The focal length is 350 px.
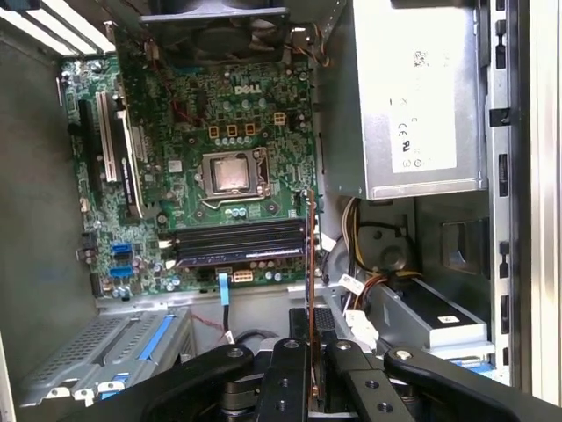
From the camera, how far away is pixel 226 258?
1.133 ft

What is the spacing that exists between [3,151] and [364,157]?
10.46 inches

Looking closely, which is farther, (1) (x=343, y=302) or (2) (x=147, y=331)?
(1) (x=343, y=302)

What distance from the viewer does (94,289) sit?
36.0 cm

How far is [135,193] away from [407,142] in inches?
8.41

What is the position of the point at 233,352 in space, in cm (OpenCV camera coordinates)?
(-1.5, 4.3, 10.8)

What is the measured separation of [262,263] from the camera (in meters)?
0.357

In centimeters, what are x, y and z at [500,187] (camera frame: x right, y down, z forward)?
(14.0, -1.7, 21.9)

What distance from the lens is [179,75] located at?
1.134 feet

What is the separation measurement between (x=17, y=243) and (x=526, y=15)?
378mm

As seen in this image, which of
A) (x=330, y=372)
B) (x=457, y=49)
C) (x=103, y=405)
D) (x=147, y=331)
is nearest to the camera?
(x=103, y=405)

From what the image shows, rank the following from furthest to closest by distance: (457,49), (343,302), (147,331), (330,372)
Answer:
1. (343,302)
2. (147,331)
3. (457,49)
4. (330,372)

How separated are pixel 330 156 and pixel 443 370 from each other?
9.91 inches

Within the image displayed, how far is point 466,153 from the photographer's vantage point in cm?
22.5

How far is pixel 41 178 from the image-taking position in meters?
0.300

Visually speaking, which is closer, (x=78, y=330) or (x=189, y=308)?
(x=78, y=330)

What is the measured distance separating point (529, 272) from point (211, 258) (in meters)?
0.262

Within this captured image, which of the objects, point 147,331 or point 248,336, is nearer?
point 147,331

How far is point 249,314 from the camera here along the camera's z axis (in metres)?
0.392

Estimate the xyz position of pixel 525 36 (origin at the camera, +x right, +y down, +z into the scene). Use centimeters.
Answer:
(14.4, -10.5, 20.3)

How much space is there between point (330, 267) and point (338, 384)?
0.286 meters

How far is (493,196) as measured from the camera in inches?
8.63

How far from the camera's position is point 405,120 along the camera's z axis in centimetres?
22.0
